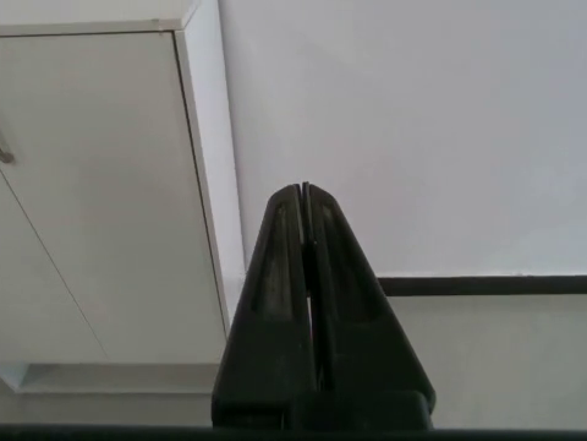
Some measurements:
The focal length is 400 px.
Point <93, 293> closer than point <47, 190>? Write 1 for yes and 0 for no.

0

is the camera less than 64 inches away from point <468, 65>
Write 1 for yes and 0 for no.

1

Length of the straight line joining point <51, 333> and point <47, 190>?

Straight line: 17.5 inches.

